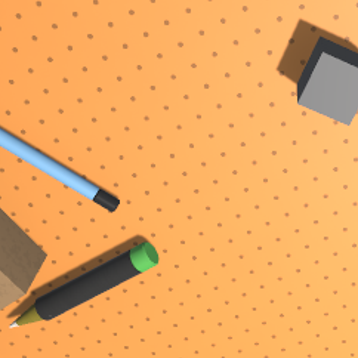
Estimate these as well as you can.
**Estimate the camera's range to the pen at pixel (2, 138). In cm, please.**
Looks like 38.7 cm.

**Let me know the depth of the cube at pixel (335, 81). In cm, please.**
The depth is 32.4 cm.

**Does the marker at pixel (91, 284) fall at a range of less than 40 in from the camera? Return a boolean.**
true

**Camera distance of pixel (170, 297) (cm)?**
It's about 43.2 cm away.

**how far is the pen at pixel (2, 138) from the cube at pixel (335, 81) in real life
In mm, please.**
It's about 183 mm.

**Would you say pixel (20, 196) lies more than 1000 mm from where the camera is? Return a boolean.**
false

